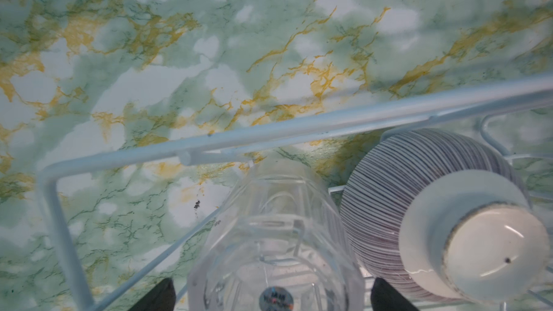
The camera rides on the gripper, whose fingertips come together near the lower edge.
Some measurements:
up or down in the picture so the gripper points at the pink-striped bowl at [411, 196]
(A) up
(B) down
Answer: (A)
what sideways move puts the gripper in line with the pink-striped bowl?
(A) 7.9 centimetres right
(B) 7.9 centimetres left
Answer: (A)
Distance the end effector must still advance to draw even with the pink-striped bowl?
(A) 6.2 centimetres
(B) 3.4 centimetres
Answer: (B)
